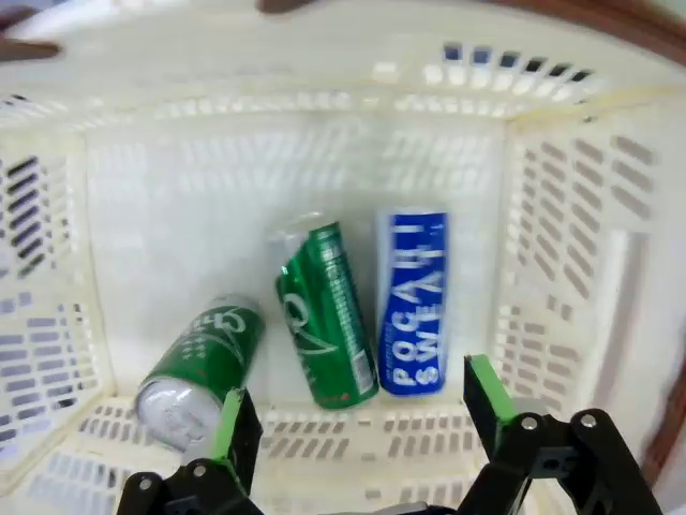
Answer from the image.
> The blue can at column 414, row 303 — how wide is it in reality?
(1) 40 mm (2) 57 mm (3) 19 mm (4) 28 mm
1
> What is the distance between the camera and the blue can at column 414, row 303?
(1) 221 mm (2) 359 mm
1
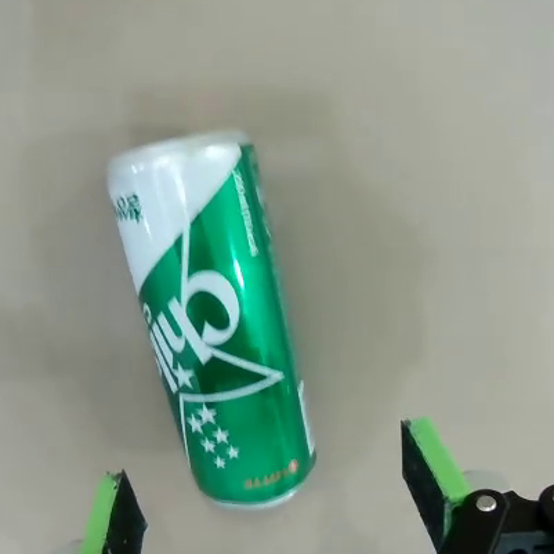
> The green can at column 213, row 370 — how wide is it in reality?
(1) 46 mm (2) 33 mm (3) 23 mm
1
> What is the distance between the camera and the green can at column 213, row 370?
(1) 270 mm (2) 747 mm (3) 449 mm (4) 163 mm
4
